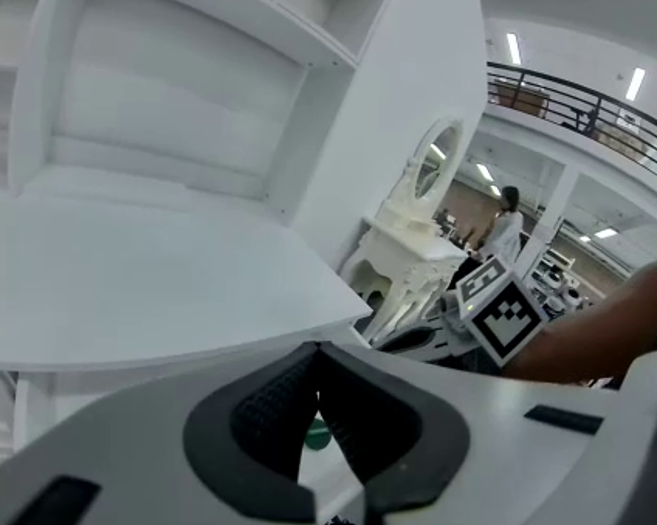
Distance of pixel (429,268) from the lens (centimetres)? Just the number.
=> 128.1
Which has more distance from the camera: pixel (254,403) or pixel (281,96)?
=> pixel (281,96)
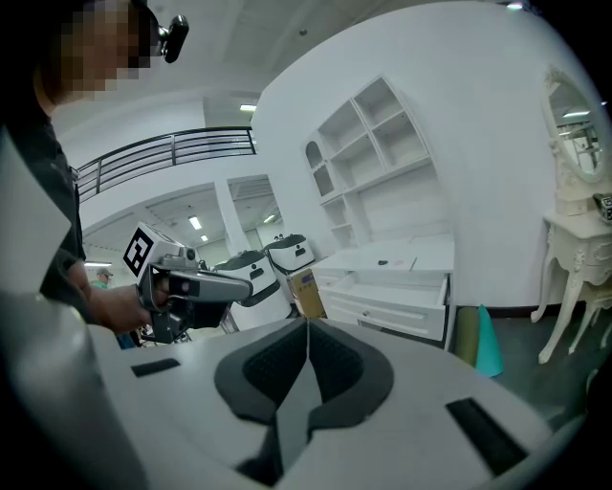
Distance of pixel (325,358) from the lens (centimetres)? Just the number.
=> 7.7
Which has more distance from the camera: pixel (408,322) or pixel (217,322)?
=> pixel (408,322)
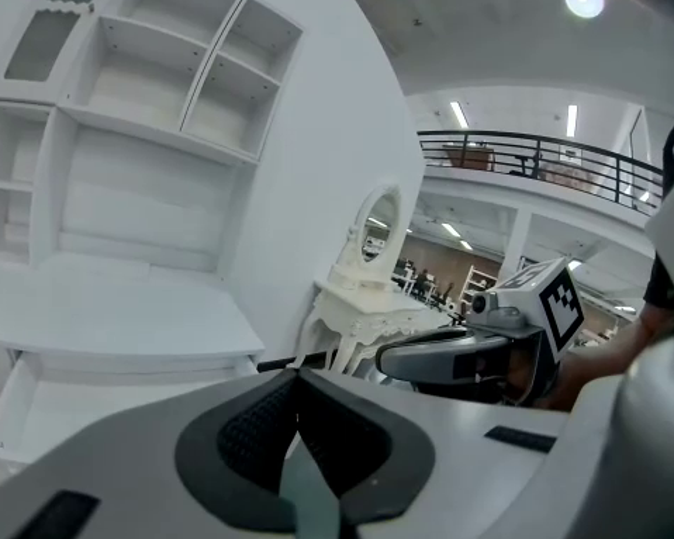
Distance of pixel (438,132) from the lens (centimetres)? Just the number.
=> 379.7
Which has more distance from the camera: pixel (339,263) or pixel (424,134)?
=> pixel (424,134)
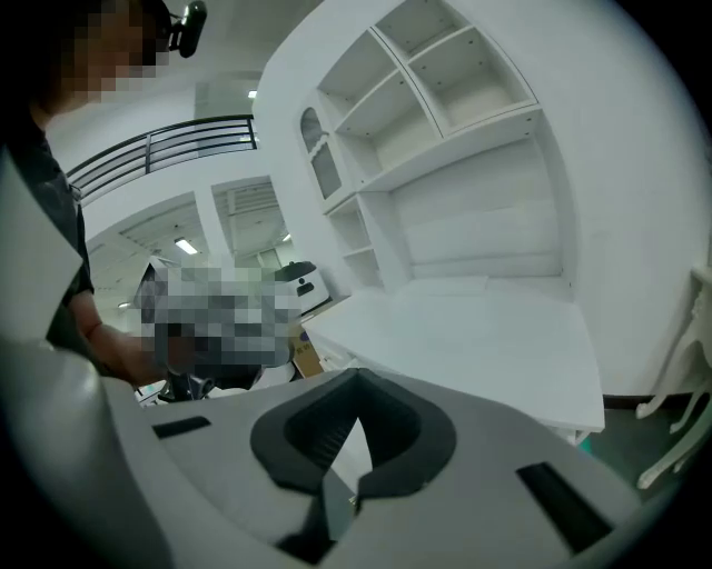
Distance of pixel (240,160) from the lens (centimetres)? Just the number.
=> 161.0
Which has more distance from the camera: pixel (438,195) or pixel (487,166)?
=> pixel (438,195)
